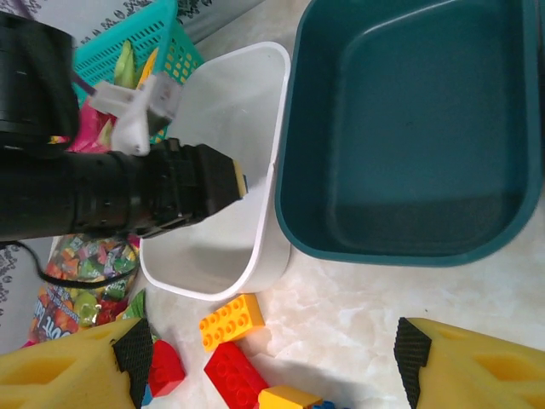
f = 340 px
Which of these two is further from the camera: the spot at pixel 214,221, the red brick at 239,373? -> The spot at pixel 214,221.
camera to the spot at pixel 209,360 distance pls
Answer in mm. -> 311mm.
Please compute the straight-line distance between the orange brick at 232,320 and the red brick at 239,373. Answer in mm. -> 46mm.
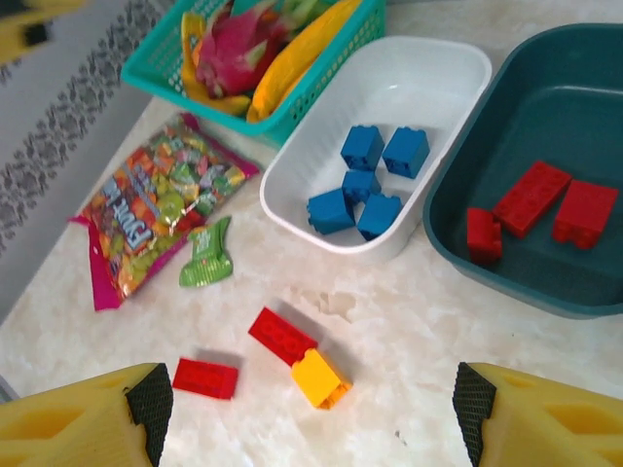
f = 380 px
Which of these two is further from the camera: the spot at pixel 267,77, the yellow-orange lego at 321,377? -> The spot at pixel 267,77.
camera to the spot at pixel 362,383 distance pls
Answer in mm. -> 339mm.
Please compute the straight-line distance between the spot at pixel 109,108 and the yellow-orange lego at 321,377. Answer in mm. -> 647mm.
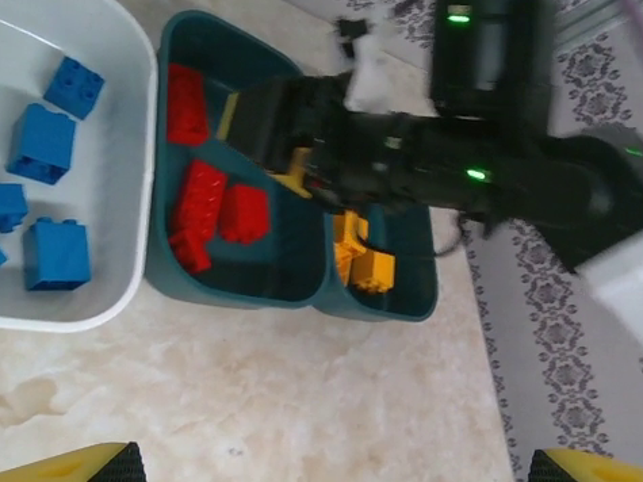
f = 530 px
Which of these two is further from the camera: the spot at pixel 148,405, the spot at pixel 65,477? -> The spot at pixel 148,405.
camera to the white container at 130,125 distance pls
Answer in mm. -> 398mm.
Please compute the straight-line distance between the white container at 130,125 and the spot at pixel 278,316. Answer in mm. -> 209mm.
